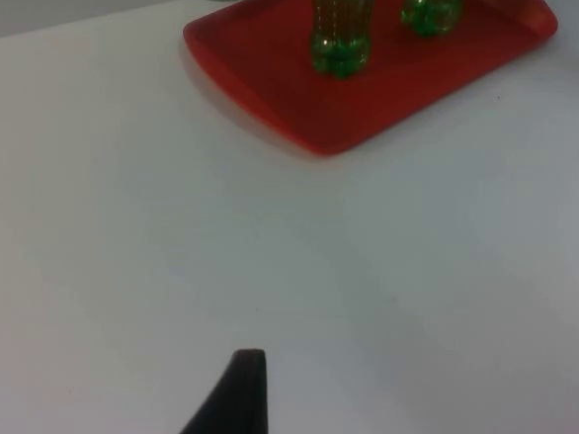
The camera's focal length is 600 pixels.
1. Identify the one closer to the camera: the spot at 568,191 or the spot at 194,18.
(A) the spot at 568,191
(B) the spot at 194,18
(A)
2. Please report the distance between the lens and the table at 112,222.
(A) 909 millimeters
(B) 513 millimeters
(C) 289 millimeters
(B)
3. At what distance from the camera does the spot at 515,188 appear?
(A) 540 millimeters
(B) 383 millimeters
(A)
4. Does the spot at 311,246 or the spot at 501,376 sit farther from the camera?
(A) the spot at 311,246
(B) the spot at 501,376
(A)
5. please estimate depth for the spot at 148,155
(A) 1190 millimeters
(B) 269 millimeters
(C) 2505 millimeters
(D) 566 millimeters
(D)
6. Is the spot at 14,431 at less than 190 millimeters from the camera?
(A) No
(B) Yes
(A)
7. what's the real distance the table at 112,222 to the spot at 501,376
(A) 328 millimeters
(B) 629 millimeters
(A)
